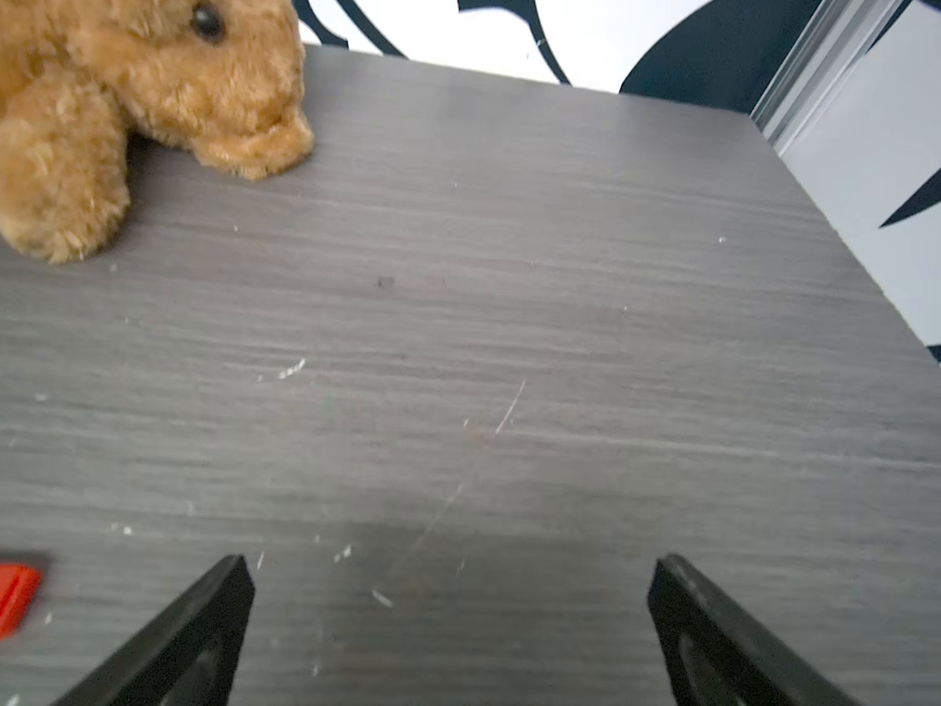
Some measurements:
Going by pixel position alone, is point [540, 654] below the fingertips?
Yes

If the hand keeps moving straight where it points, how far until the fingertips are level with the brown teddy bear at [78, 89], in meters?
0.156 meters

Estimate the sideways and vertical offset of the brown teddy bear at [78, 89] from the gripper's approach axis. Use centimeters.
Left 17.8 centimeters, up 9.7 centimeters

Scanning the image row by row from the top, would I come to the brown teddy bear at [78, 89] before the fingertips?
Yes

